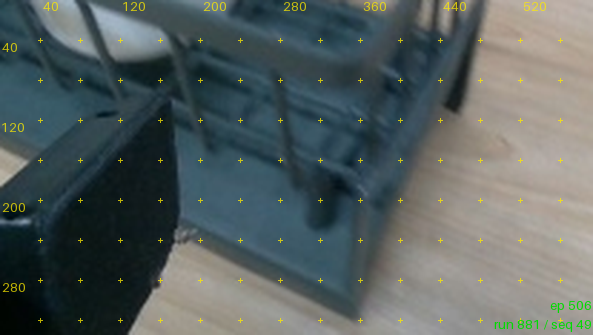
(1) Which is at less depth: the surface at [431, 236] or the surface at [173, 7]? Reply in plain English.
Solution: The nearer one is the surface at [173, 7].
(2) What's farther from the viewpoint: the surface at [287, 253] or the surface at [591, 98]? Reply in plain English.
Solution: It's the surface at [591, 98].
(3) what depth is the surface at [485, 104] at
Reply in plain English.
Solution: Estimated at 237 millimeters.
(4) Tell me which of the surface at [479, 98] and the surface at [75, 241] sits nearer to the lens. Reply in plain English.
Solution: The surface at [75, 241].
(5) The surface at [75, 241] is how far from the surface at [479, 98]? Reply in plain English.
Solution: Somewhere around 197 millimeters.
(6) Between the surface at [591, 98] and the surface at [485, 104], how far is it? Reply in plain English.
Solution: They're about 43 millimeters apart.
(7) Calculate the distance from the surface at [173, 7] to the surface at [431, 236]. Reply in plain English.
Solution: Roughly 117 millimeters in a straight line.
